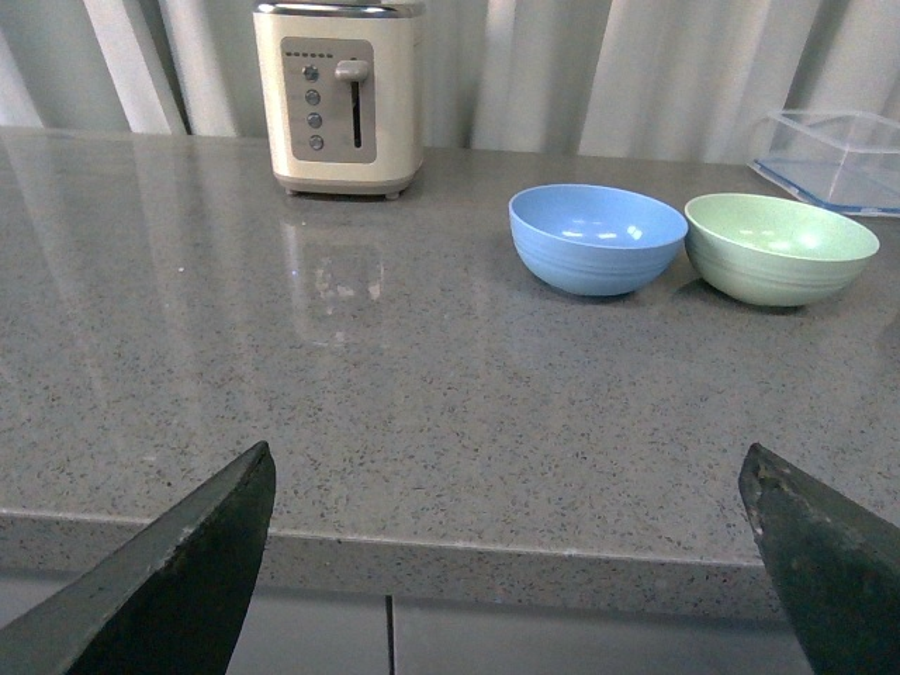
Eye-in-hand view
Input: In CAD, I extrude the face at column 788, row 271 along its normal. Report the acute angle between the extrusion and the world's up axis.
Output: 77 degrees
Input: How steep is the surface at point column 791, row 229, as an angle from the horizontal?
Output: 53 degrees
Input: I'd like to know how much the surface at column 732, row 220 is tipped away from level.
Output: 57 degrees
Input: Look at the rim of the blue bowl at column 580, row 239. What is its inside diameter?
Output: 0.126 m
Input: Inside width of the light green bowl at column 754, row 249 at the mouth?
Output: 0.128 m
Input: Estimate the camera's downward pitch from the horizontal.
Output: 32 degrees
